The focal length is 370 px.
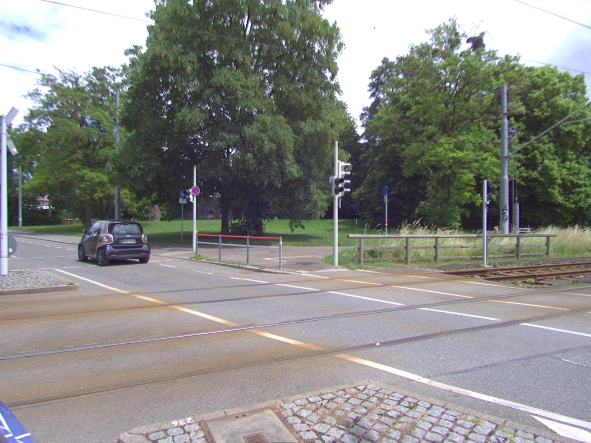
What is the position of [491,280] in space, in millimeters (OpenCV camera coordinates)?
(4509, 1327, 8622)

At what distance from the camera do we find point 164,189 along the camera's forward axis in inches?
926

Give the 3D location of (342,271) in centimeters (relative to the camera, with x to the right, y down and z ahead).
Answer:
(129, 132, 1011)

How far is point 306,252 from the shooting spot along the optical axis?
14.2 metres

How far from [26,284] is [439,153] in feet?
76.7

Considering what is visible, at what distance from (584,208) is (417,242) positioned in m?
26.0

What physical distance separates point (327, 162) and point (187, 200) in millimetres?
8941

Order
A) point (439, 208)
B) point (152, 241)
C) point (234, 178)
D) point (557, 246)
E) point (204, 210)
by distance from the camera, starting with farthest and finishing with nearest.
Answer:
point (204, 210) > point (439, 208) > point (234, 178) > point (557, 246) > point (152, 241)

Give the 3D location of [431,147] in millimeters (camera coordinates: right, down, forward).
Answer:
(9310, -4918, 25465)

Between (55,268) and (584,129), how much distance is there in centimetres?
3838

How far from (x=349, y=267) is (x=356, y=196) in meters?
36.8

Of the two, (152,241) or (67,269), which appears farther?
(152,241)

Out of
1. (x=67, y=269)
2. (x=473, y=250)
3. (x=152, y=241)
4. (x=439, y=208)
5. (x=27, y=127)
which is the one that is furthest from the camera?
(x=27, y=127)

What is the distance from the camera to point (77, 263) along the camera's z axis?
34.8 ft

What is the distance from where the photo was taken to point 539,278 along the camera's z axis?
9.63 metres

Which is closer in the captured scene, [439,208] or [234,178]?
[234,178]

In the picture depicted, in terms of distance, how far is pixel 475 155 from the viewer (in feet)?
79.4

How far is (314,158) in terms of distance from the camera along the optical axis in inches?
793

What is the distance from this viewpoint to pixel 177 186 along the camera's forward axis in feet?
70.0

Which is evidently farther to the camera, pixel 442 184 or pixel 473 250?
pixel 442 184

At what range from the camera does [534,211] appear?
1275 inches

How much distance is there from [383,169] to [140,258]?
26.3 meters

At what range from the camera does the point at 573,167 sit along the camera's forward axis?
1200 inches
